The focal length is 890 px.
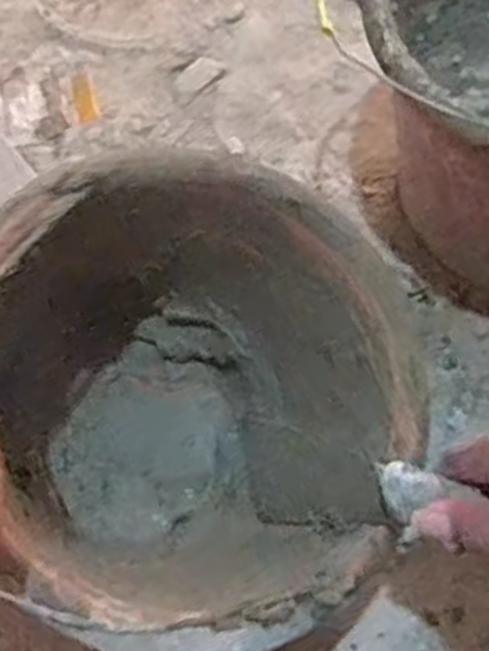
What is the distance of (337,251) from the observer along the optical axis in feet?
1.609

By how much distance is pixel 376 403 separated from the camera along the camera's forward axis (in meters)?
0.494

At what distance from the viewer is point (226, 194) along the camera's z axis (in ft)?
1.613

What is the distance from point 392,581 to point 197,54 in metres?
0.448

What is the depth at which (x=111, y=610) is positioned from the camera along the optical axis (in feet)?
1.296

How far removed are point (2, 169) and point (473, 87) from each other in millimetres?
349

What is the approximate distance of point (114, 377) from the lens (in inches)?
23.19

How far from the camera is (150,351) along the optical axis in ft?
1.974

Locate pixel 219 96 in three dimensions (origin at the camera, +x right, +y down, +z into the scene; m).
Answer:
(-0.022, -0.189, 0.731)

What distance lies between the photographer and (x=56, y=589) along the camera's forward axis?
1.267 ft

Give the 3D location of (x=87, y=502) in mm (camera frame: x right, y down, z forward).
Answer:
(-100, 112, 556)

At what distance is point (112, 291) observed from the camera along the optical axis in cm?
59.4

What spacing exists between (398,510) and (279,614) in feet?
0.247

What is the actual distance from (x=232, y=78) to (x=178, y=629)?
1.581 feet

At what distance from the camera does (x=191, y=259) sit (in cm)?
54.9

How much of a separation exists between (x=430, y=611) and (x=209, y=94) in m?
0.429

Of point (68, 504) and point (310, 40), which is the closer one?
point (68, 504)

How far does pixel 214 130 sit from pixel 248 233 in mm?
230

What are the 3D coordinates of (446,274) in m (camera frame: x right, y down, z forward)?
(0.145, -0.037, 0.656)
